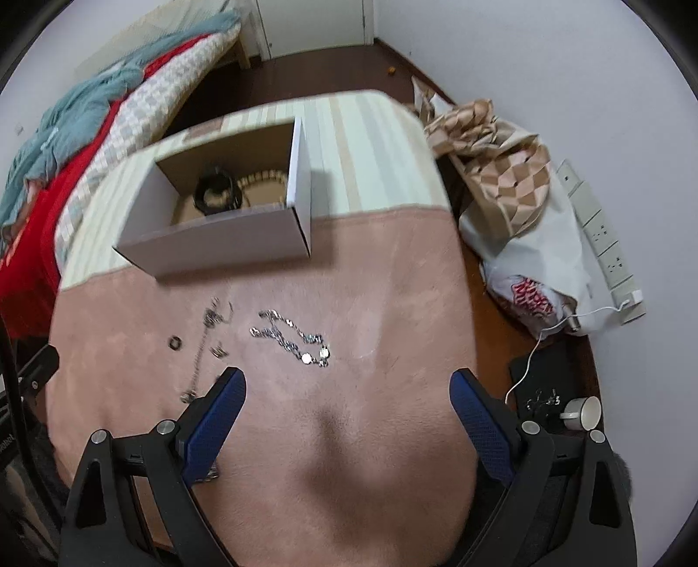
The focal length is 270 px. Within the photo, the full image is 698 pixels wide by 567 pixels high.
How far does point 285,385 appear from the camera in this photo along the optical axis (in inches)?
7.73

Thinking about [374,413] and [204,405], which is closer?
[204,405]

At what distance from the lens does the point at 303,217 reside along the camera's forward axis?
0.20 metres

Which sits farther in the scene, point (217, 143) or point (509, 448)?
point (217, 143)

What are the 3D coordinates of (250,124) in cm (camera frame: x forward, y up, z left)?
(32.9, 26.0, 14.7)

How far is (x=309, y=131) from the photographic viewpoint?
30.8cm

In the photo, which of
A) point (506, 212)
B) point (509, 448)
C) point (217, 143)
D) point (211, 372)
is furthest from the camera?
point (506, 212)

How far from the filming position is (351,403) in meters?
0.19

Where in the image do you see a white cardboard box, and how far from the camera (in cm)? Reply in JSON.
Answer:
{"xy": [218, 247], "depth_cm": 20.4}

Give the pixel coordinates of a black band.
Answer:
(216, 192)

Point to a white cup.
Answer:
[582,412]

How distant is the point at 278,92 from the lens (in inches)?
46.93

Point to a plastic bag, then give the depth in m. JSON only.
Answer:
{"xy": [528, 227], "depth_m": 0.550}

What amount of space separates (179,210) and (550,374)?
871 millimetres

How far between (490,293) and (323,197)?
556 mm

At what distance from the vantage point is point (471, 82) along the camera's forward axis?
2.436 ft

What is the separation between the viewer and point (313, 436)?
18.1 centimetres

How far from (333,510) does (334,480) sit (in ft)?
0.09

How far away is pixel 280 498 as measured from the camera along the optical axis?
162mm

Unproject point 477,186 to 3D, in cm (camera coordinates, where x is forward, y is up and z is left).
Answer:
(52.3, 25.0, -29.4)

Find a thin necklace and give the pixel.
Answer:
(203, 345)

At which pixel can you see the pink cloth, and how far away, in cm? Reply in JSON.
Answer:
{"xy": [371, 305], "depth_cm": 21.6}

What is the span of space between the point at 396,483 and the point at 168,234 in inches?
10.26
